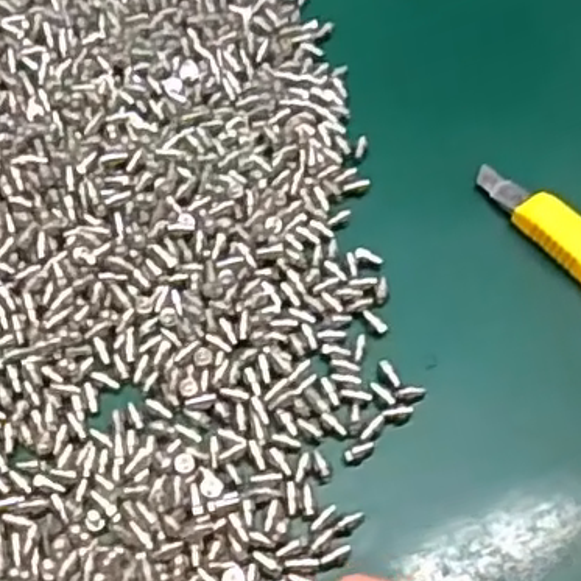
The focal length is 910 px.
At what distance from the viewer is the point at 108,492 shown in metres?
0.26

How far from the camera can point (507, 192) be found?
340 millimetres

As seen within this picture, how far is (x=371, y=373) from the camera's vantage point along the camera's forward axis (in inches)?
11.76

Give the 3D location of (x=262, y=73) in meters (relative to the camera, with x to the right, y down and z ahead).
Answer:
(-0.012, -0.084, 0.362)

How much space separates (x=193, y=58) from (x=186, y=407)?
0.489ft

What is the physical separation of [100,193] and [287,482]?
12.1 cm

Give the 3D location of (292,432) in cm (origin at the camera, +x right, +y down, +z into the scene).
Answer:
(0.0, 4.5, 28.4)

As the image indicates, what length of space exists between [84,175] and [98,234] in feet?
0.09

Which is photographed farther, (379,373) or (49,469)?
(379,373)

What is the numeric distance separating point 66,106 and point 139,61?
38 mm

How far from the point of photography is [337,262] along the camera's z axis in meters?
0.32

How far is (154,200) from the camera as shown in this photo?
0.32 meters

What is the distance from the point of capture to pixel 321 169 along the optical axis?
0.34 metres

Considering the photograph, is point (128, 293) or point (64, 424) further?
point (128, 293)

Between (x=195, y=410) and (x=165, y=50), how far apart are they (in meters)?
0.15

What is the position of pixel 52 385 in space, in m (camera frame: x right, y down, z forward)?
(-0.077, 0.031, 0.285)

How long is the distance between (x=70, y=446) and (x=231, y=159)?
12.1 centimetres

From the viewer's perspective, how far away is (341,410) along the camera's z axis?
29.1cm

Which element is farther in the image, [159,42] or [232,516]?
[159,42]

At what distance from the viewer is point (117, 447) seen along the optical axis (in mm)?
273

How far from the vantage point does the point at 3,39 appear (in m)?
0.35

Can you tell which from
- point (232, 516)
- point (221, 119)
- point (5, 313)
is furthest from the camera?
point (221, 119)

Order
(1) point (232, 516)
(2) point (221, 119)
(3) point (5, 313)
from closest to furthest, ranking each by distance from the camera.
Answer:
(1) point (232, 516)
(3) point (5, 313)
(2) point (221, 119)
